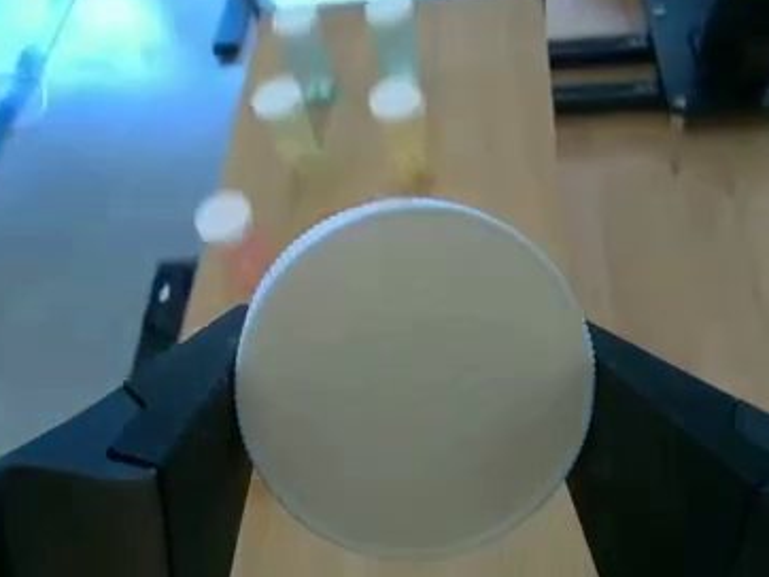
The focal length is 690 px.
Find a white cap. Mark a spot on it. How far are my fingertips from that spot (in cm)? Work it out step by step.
Where the fingertips would meet: pixel (413, 344), depth ≈ 11.0 cm
White cap: pixel (224, 213), depth ≈ 32.1 cm
Ahead = object depth - fingertip depth = 32.1 - 11.0 = 21.1 cm
Right of the fingertips ≈ -6.8 cm
Down from the fingertips ≈ -2.4 cm
Straight-line distance = sqrt(ahead^2 + right^2 + down^2) = sqrt(21.1^2 + (-6.8)^2 + (-2.4)^2) = 22.3 cm
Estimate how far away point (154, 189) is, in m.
1.726
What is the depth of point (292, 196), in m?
0.392
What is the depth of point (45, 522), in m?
0.039
